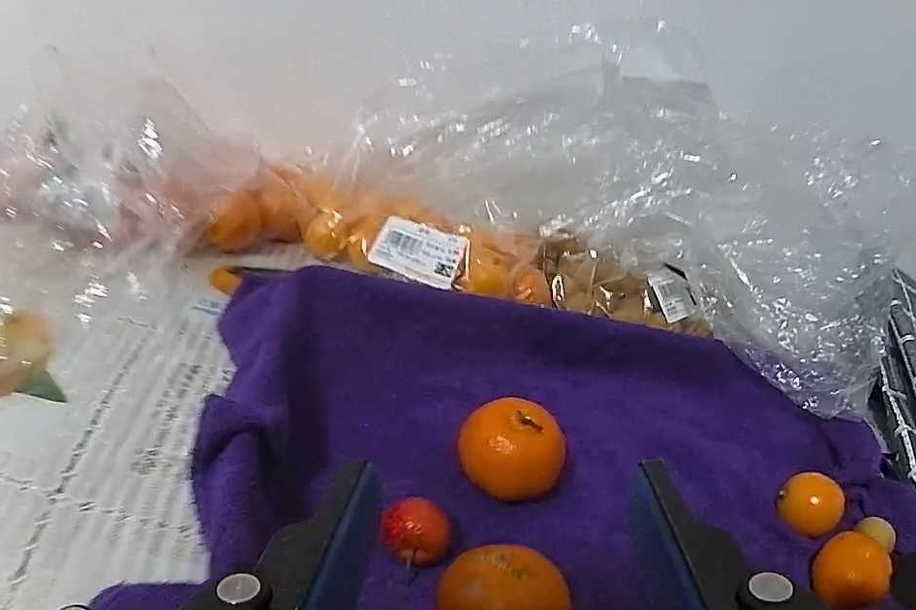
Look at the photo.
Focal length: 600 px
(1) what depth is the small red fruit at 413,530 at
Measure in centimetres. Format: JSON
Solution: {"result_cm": 18.9}
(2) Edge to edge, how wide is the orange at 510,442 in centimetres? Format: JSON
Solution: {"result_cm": 4.2}
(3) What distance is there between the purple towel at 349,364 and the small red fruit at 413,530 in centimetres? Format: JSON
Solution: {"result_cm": 11.0}
